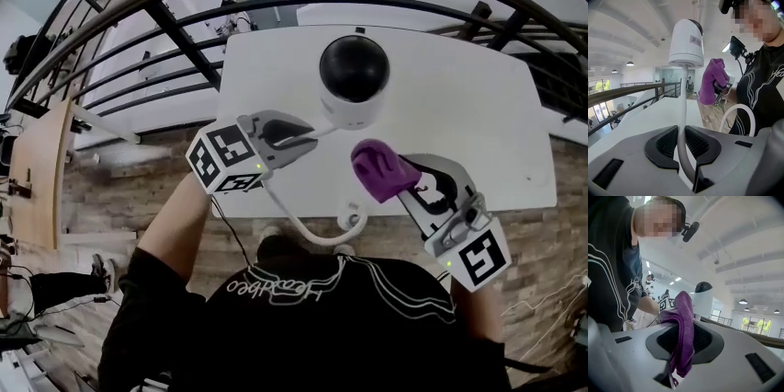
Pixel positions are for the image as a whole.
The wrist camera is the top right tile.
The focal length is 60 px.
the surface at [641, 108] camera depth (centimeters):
246
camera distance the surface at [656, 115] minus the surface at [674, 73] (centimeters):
-544
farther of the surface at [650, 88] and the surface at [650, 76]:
surface at [650, 76]
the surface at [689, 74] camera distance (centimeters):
582
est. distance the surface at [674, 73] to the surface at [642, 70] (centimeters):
325
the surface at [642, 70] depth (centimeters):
435
